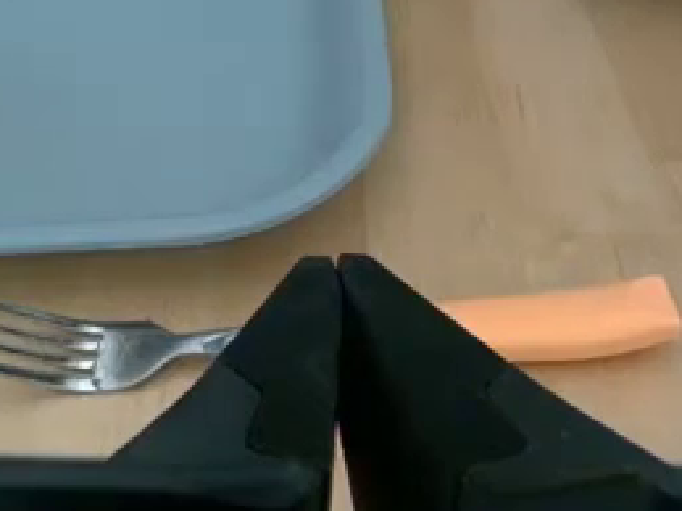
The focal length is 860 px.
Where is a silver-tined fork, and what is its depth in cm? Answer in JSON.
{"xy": [77, 356], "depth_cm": 25.0}
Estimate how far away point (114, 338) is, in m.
0.251
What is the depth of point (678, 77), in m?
0.306
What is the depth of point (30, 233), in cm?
26.3
